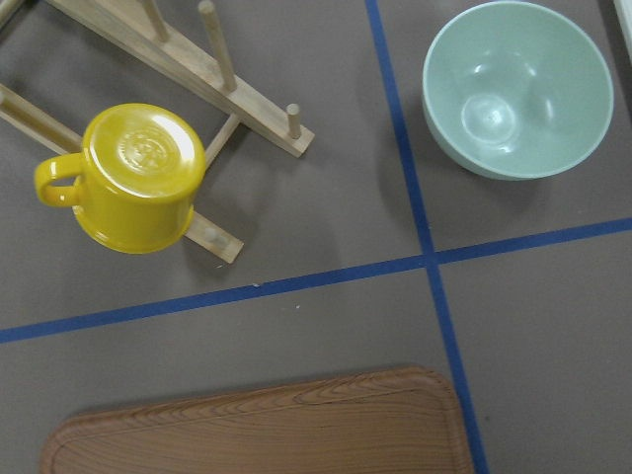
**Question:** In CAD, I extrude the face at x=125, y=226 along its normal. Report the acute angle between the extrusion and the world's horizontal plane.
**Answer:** roughly 21 deg

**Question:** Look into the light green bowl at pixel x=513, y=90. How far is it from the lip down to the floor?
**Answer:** roughly 46mm

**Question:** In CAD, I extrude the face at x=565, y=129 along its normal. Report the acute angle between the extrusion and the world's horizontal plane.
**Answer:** roughly 32 deg

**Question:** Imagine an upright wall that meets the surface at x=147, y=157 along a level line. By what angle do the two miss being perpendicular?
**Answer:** roughly 26 deg

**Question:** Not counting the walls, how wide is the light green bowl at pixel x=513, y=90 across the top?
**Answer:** roughly 124mm

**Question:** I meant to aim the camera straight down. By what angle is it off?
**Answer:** roughly 9 deg

